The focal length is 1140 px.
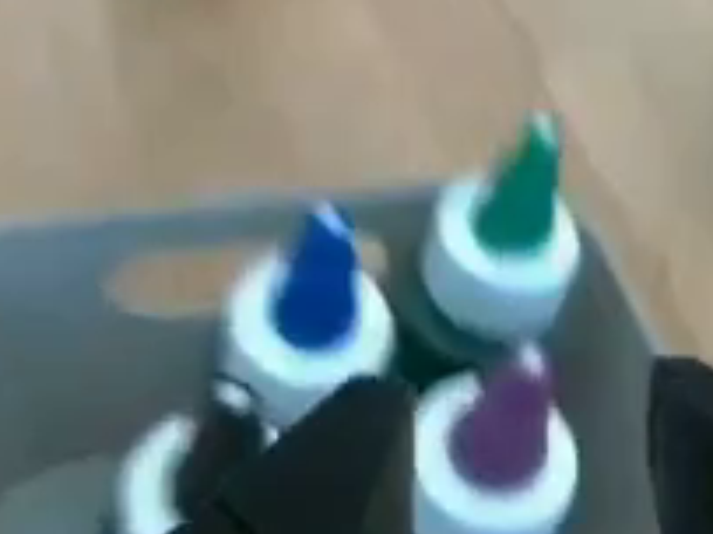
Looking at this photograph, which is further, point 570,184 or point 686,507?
point 570,184

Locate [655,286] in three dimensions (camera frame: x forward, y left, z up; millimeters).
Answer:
(337, -90, -5)

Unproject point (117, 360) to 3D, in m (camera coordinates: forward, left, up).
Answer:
(0.248, 0.050, -0.019)

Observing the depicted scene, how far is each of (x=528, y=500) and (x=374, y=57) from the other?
0.794 ft

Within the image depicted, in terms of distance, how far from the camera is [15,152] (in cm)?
33.7

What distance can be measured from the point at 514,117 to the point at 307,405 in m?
0.22

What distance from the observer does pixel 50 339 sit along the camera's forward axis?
0.770ft

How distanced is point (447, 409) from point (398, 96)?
211 mm

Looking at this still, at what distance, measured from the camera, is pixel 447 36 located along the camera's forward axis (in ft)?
1.31

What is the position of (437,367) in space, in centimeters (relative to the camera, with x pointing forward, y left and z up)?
(20.8, -1.5, -1.8)

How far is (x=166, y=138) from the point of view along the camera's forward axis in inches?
13.77

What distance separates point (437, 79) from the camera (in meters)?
0.38

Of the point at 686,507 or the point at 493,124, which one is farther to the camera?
the point at 493,124

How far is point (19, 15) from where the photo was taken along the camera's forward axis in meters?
0.38

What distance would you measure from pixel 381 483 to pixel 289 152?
0.909ft

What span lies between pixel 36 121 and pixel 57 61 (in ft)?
0.09

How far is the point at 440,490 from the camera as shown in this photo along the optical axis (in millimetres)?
172

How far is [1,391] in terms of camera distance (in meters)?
0.24

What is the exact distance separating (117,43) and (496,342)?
21.3 cm

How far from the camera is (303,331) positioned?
184mm
